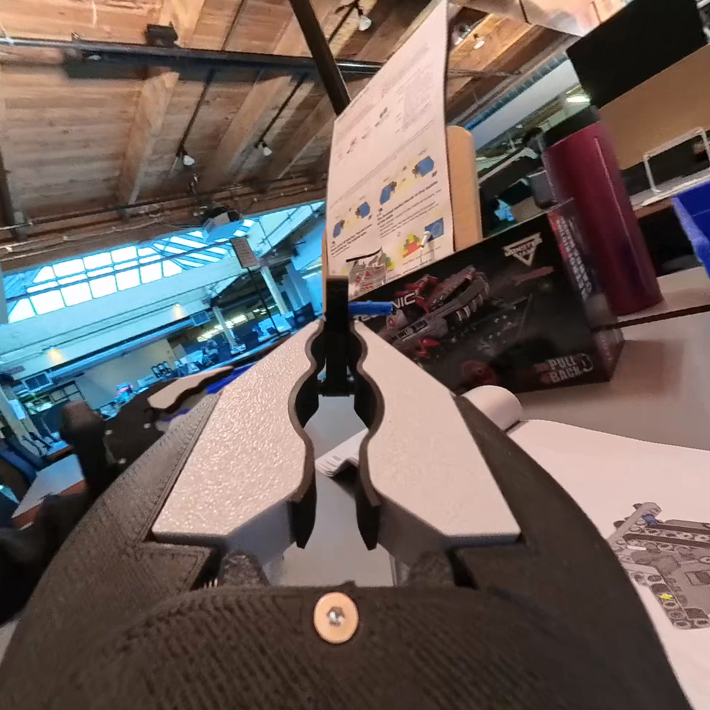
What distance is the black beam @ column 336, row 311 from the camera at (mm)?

132

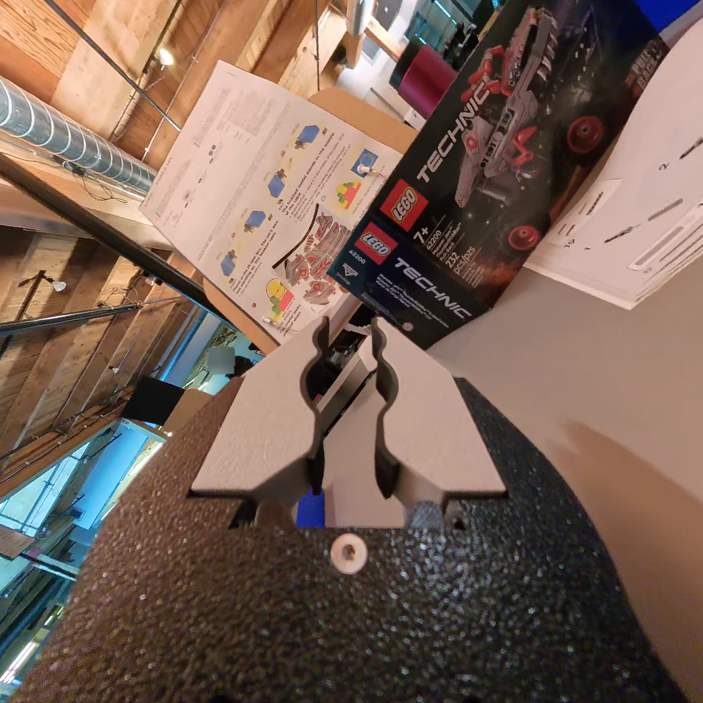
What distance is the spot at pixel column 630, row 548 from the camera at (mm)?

102

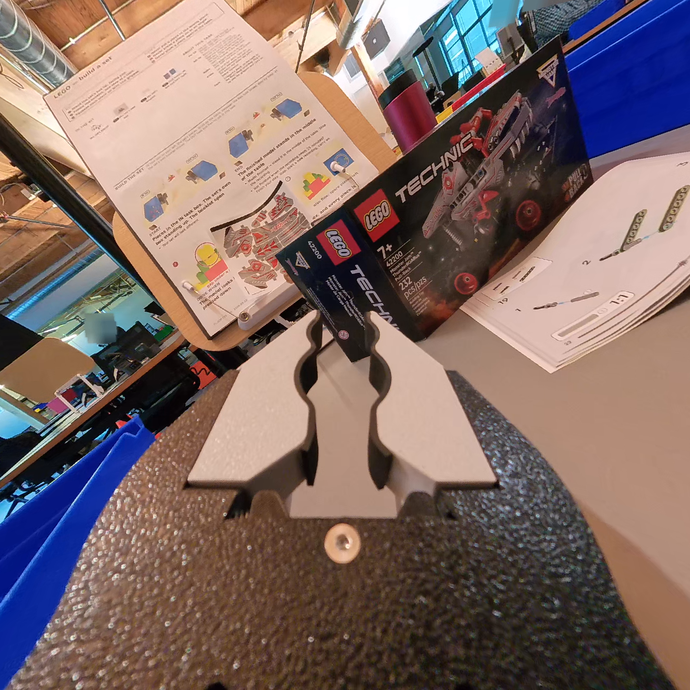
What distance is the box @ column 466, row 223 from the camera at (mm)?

263

